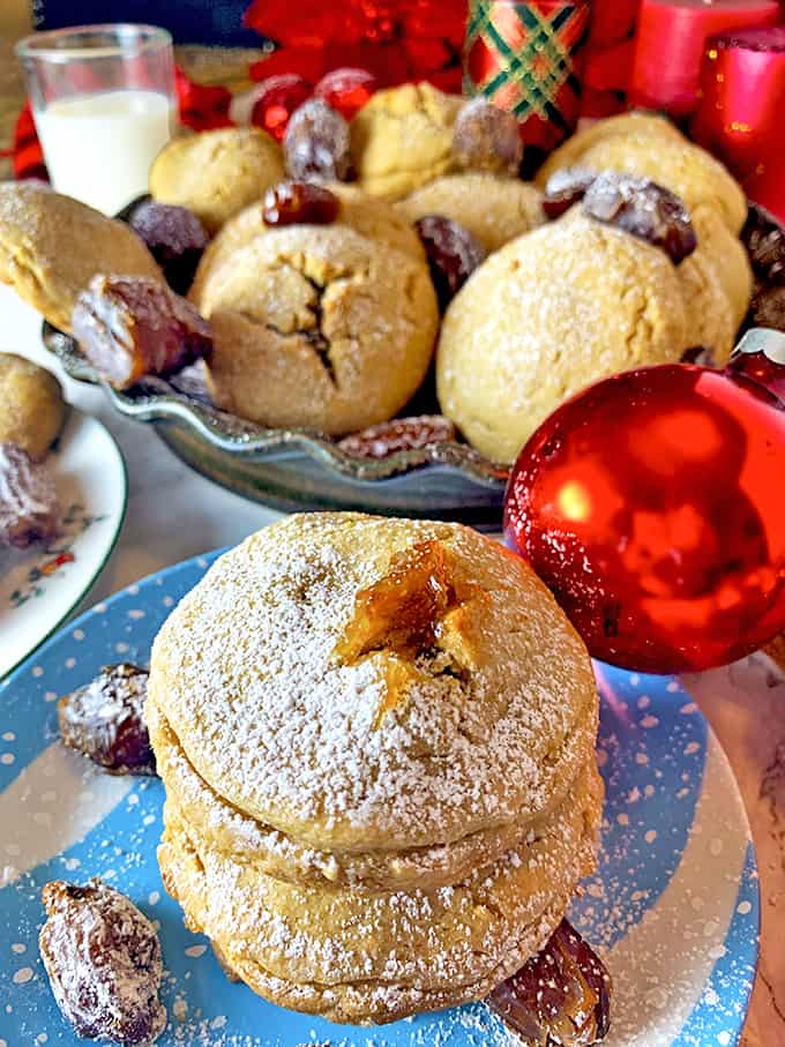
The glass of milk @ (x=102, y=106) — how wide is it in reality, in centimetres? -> 8.0
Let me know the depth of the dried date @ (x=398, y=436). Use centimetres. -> 40.0
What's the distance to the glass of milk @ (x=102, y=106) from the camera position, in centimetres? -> 59.7
